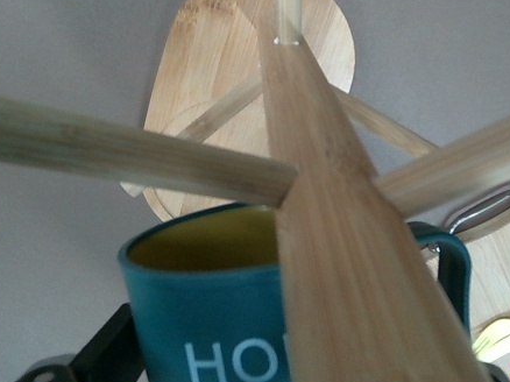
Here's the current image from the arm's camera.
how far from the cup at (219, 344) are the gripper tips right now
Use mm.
64 millimetres
